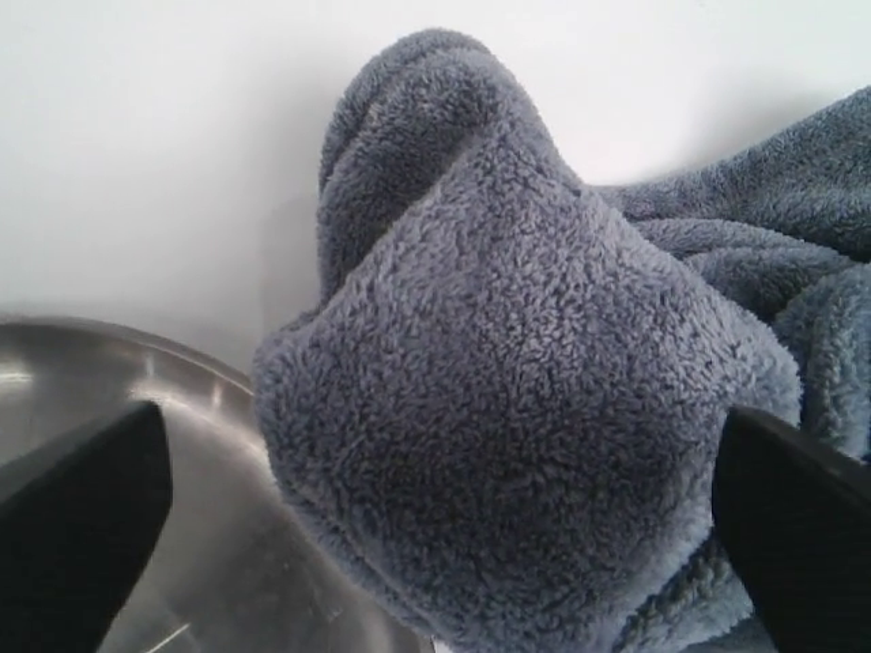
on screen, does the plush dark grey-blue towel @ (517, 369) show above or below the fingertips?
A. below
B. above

B.

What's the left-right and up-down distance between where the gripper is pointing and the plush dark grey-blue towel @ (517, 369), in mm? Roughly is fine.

Right: 16mm, then up: 11mm.

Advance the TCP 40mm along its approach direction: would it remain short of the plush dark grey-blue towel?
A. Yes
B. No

B.

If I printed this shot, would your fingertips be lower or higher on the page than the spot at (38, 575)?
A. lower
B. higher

B.

